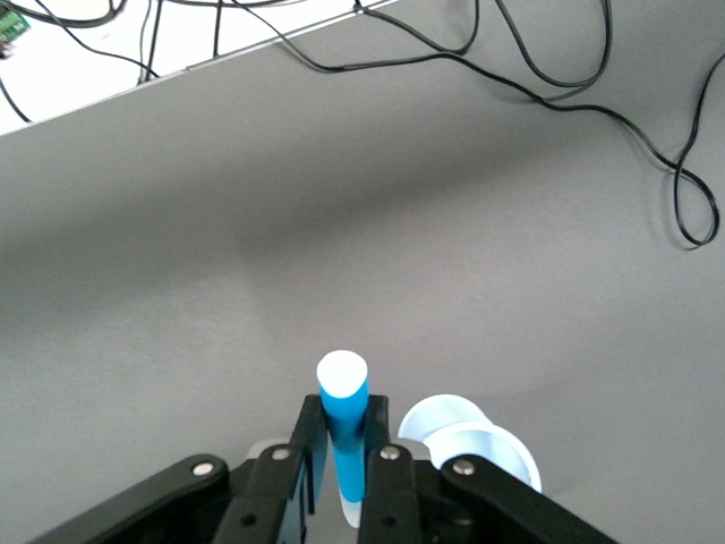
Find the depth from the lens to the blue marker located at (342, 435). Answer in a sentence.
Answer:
Measured from the camera, the blue marker located at (342, 435) is 15.1 cm away.
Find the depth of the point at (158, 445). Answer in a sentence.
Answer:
Measured from the camera, the point at (158, 445) is 38.3 cm away.
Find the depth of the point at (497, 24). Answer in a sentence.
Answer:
Measured from the camera, the point at (497, 24) is 41.5 cm away.
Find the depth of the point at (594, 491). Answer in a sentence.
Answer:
Measured from the camera, the point at (594, 491) is 37.4 cm away.
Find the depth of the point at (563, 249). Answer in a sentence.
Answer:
Measured from the camera, the point at (563, 249) is 39.3 cm away.
